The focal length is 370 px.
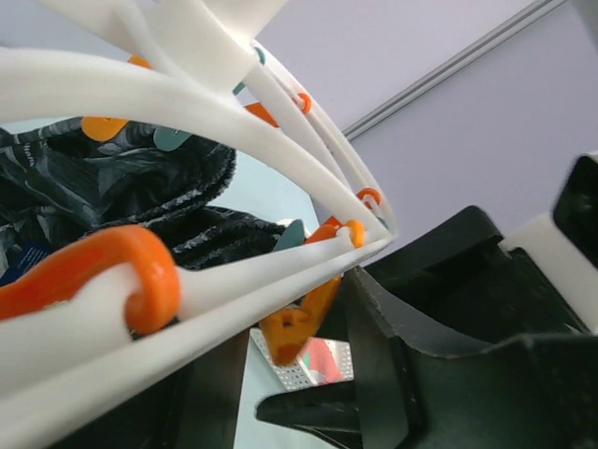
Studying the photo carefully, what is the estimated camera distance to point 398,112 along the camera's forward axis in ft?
2.99

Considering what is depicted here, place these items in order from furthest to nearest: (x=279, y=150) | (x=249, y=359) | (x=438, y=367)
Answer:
1. (x=249, y=359)
2. (x=279, y=150)
3. (x=438, y=367)

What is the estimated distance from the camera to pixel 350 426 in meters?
0.12

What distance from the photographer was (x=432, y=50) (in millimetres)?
765

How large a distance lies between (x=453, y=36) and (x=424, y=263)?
2.553ft

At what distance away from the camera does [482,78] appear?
801 mm

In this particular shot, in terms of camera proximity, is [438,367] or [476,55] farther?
[476,55]

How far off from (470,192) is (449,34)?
335 mm

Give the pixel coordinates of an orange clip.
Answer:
[299,323]

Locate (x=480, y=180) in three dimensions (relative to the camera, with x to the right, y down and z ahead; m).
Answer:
(0.398, -0.113, 0.785)

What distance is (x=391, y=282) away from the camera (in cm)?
15.7

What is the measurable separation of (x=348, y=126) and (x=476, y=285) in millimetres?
846

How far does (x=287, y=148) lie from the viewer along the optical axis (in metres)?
0.10

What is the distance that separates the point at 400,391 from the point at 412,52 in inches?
32.77

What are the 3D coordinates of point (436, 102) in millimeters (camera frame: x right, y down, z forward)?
(330, -310, 859)

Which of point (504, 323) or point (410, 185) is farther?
point (410, 185)

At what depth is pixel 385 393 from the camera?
72 millimetres

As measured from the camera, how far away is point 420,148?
871 millimetres
